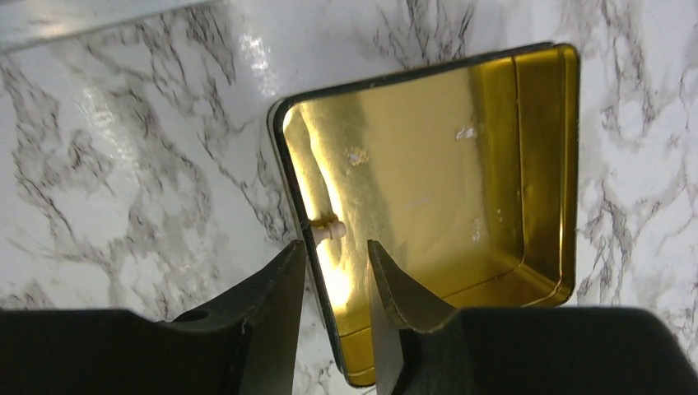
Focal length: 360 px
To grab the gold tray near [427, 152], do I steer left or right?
right

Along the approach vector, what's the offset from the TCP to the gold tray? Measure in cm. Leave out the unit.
9.6

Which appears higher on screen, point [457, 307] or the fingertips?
the fingertips

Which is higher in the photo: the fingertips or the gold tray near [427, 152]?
the gold tray near [427, 152]

